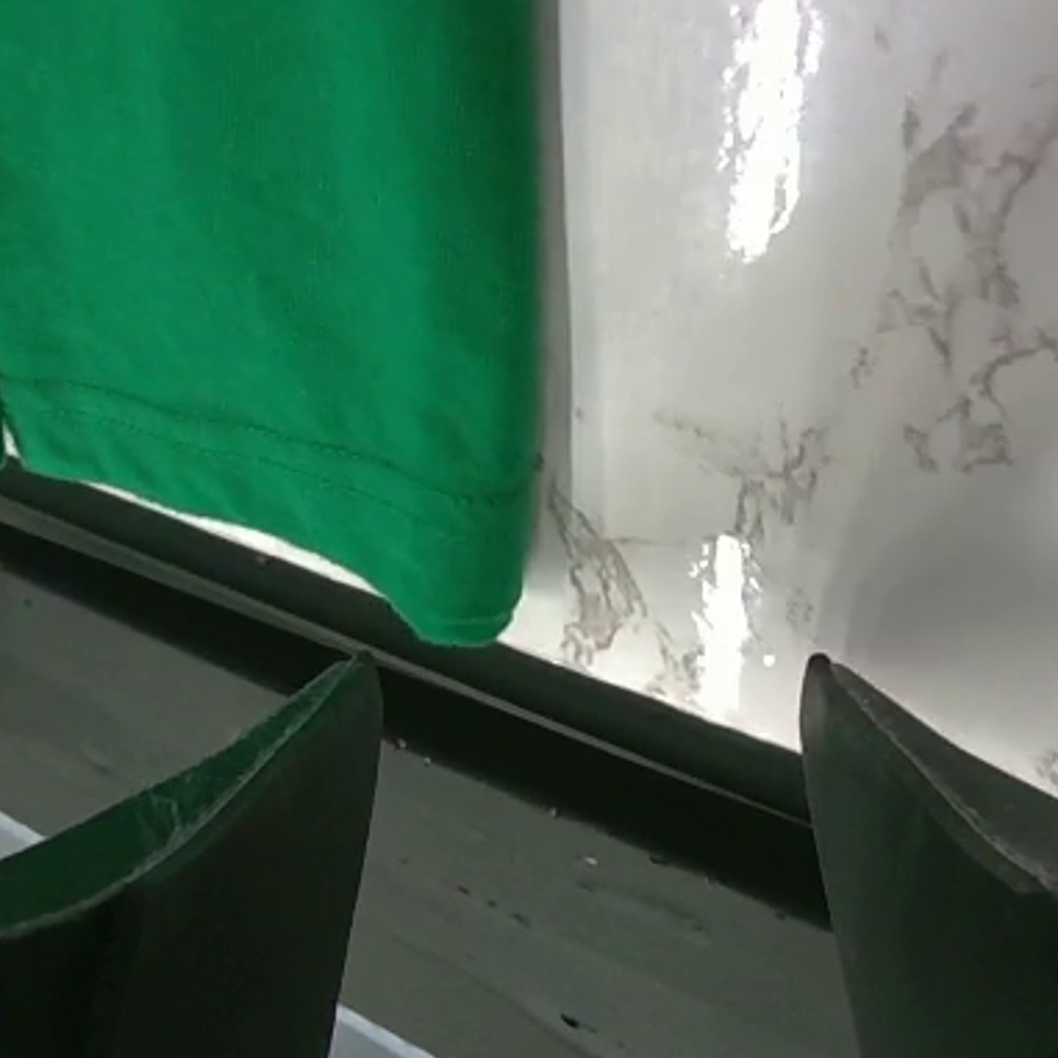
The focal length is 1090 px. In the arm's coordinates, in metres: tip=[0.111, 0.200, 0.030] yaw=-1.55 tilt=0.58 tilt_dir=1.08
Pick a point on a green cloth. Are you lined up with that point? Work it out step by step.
Green cloth: at (137, 170)
Spot straight below the gripper: (660, 602)
Gap right in the picture ≈ -0.086 m
Gap up in the picture ≈ 0.056 m
Picture right, in the arm's axes = (cos(yaw), sin(yaw)) = (cos(-1.55), sin(-1.55)) = (0.021, -1.000)
Picture up, in the arm's axes = (-sin(yaw), cos(yaw)) = (1.000, 0.021)
Move = gap right × picture right + gap up × picture up = -0.086 × (0.021, -1.000) + 0.056 × (1.000, 0.021) = (0.054, 0.087) m
Target = tip + move = (0.111, 0.200) + (0.054, 0.087) = (0.165, 0.287) m
Distance to move = √(0.054² + 0.087²) = 0.102 m
Lined up (within 0.02 m)? 0.102 ≥ 0.02, so no
